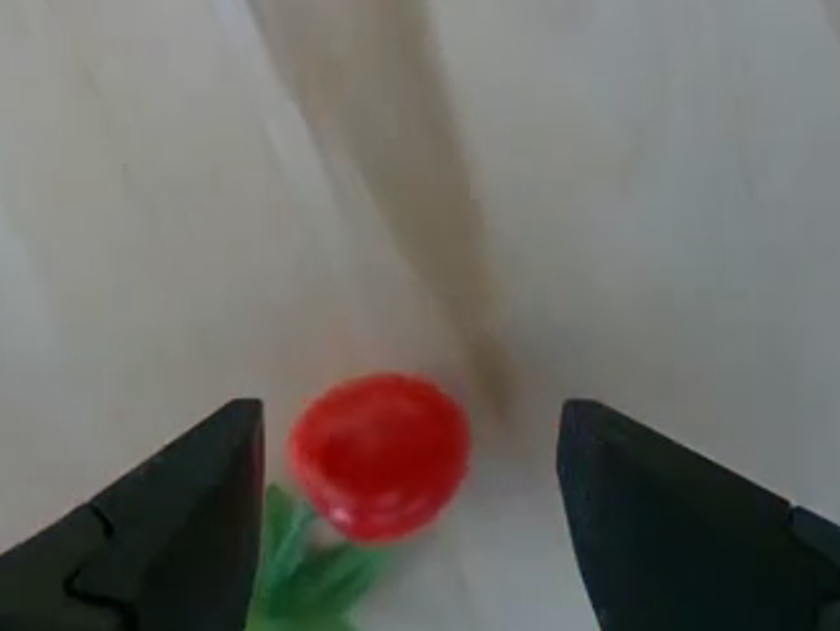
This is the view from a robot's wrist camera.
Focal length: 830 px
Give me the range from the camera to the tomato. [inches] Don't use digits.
Five inches

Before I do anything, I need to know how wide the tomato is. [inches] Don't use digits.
One inch

